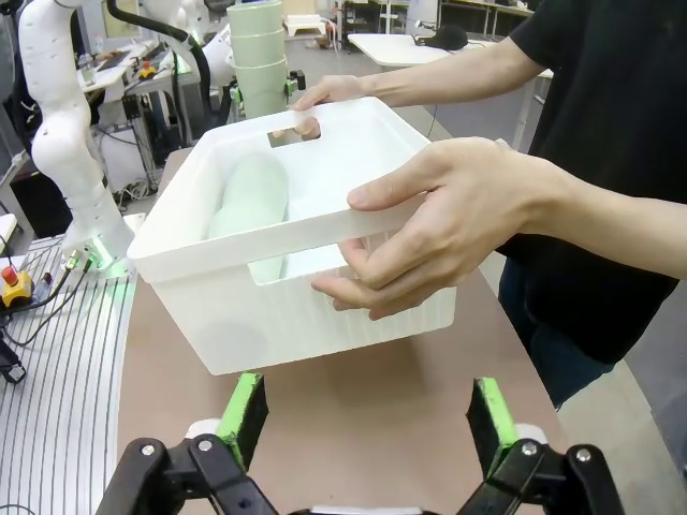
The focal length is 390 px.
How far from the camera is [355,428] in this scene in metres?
0.47

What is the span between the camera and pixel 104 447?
553mm

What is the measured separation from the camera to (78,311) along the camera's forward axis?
0.75 meters

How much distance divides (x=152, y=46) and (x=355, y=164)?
9.134 feet

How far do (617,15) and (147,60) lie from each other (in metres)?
2.73

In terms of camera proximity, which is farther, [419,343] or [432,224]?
[419,343]

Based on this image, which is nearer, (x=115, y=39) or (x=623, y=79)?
(x=623, y=79)

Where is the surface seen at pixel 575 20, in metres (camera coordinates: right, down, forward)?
(0.322, -0.349, 0.376)

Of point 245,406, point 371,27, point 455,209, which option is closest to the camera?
point 245,406

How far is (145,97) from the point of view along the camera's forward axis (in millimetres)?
2104

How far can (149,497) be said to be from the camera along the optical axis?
2.99 inches

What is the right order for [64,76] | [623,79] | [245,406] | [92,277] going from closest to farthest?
[245,406], [623,79], [64,76], [92,277]

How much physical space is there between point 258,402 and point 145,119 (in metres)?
2.58

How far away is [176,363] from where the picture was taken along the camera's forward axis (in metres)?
0.53

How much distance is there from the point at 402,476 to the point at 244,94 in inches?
24.32

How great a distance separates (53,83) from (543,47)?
85.4cm

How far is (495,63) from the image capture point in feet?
1.70

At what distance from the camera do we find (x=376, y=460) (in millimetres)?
435

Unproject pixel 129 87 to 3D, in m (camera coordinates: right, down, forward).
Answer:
(-1.262, -1.115, 1.864)

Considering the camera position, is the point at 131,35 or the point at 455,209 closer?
the point at 455,209

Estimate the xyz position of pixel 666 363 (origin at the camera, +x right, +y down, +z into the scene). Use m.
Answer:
(1.703, 0.464, 1.468)

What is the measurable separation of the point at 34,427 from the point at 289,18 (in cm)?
221.8

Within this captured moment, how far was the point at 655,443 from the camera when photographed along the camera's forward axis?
3.919 feet
